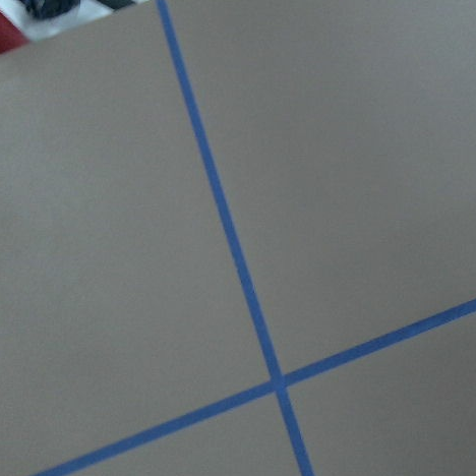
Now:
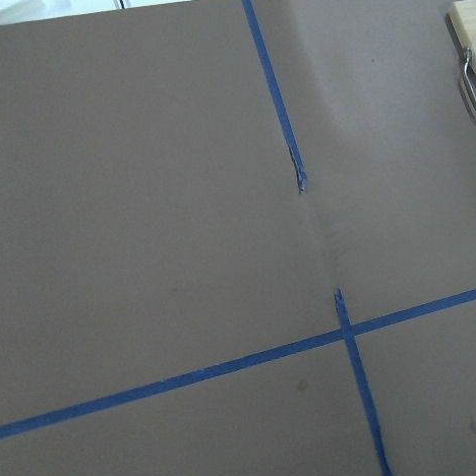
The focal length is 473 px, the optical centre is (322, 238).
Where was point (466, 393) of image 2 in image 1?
out of view
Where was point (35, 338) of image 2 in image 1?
[400, 245]
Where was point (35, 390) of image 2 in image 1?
[414, 292]
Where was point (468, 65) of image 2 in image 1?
out of view
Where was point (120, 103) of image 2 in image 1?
[418, 9]
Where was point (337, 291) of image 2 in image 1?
out of view
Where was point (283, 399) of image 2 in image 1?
out of view
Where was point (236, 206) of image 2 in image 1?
out of view
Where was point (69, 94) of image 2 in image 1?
[367, 9]
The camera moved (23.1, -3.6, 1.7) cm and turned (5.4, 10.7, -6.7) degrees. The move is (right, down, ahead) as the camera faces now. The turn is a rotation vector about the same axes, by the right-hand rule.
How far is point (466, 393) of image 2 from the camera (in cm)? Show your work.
In image 1: out of view, so can't triangulate
Depth by eye ≈ 44.2 cm
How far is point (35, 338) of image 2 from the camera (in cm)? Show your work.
In image 1: (400, 245)
Lens distortion: small
Corrected for the turn = (400, 245) rotated by (-5.4, -10.7, 6.7) degrees = (307, 293)
Disparity in x = 307 − 35 = 272 px
Pixels from centre = 307 − 322 = -15 px
Depth = (focal length × move right − pixels from centre × move ahead) ÷ disparity = (473 × 23.1 − (-15) × 1.7) ÷ 272 = (10926.3 − (-25.5)) ÷ 272 = 10951.8 ÷ 272 = 40.3 cm
